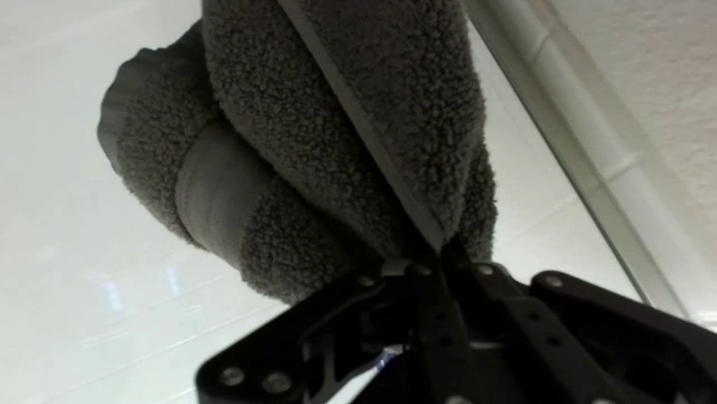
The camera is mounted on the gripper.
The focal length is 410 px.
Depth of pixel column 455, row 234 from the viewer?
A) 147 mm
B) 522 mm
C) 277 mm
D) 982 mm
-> A) 147 mm
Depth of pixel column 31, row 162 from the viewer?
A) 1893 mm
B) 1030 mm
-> B) 1030 mm
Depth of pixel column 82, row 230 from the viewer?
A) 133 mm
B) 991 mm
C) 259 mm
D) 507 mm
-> B) 991 mm
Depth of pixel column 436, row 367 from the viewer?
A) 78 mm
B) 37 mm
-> A) 78 mm
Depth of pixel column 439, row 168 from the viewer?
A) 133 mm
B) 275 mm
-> A) 133 mm
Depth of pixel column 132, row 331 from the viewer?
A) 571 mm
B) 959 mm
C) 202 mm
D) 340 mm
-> B) 959 mm
